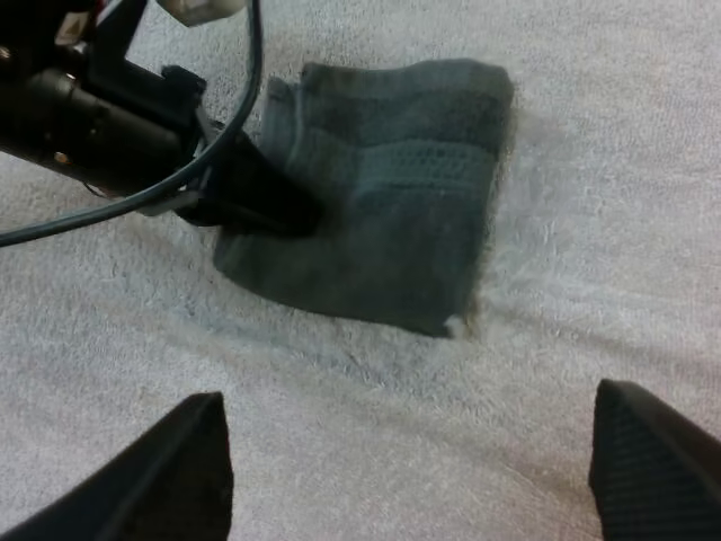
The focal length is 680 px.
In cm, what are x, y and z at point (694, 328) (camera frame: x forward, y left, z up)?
(32.9, -15.5, -2.3)

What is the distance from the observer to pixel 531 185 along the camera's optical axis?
37.2 cm

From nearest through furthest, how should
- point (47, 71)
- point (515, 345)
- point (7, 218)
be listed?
point (47, 71) → point (515, 345) → point (7, 218)

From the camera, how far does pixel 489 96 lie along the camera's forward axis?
38.8 cm

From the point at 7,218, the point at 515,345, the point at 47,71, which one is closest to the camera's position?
the point at 47,71

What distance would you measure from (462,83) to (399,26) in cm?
6.2

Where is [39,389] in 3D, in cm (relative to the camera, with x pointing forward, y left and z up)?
(42.3, 20.1, -6.6)

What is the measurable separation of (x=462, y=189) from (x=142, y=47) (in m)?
0.26

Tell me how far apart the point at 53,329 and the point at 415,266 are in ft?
0.77

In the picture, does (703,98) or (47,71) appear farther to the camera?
(703,98)

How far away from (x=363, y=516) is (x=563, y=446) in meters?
0.10

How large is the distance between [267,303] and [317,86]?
0.458ft

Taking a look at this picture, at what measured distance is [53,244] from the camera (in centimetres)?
45.1

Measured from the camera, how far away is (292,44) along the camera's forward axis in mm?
442

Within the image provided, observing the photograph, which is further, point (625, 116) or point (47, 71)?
point (625, 116)

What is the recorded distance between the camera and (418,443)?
0.35 m

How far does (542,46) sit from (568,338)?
16.9 cm

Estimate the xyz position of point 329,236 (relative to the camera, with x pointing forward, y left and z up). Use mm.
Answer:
(389, 22, 26)

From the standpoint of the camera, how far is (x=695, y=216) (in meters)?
0.34

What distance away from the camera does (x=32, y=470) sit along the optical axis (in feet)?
1.34

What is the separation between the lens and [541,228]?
14.31 inches

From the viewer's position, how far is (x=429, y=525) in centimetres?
33.8

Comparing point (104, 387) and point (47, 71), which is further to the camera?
point (104, 387)
